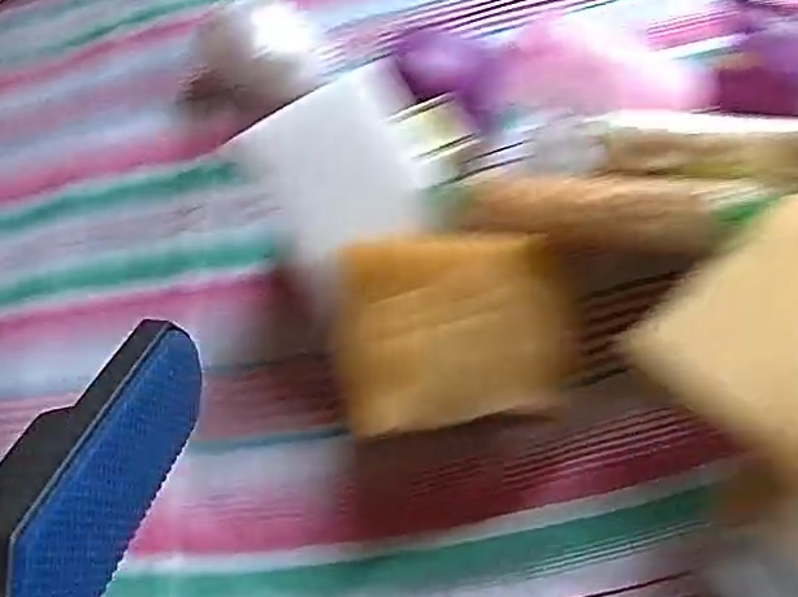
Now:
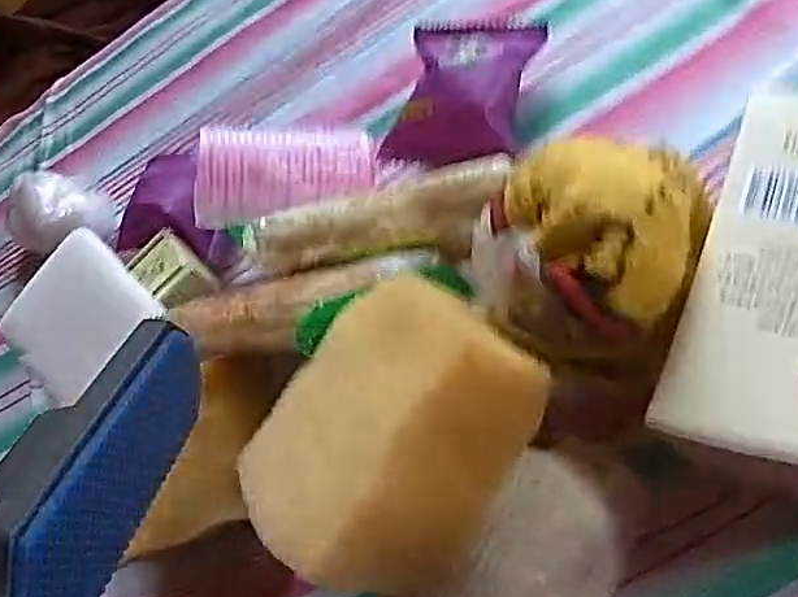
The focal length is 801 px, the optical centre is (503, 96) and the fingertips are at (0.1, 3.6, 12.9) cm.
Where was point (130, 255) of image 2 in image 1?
[389, 112]
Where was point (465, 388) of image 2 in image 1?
out of view
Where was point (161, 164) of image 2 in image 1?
[421, 35]
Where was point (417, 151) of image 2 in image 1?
[728, 99]
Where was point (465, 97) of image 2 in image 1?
[782, 66]
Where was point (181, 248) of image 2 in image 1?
[462, 121]
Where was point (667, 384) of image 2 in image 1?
out of view
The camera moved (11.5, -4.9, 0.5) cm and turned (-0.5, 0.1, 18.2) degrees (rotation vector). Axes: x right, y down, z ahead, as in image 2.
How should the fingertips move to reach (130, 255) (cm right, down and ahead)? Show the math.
Match in image 1: (389, 112)
Lens distortion: too large to triangulate
Depth by eye ~ 31.8 cm
Right of the camera ~ -16.3 cm
Down from the camera ~ 6.9 cm
Offset = (right, down, depth) - fingertips = (-16.3, 6.9, 31.8) - (0.1, 3.6, 12.9) = (-16.4, 3.3, 18.9) cm
Would the fingertips close on that exact spot? no
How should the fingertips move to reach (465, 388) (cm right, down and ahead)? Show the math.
Match in image 1: out of view, so can't triangulate
Depth by eye ~ 16.0 cm
Right of the camera ~ -0.8 cm
Down from the camera ~ 6.1 cm
Offset = (right, down, depth) - fingertips = (-0.8, 6.1, 16.0) - (0.1, 3.6, 12.9) = (-0.9, 2.5, 3.1) cm
Would the fingertips close on that exact spot? no
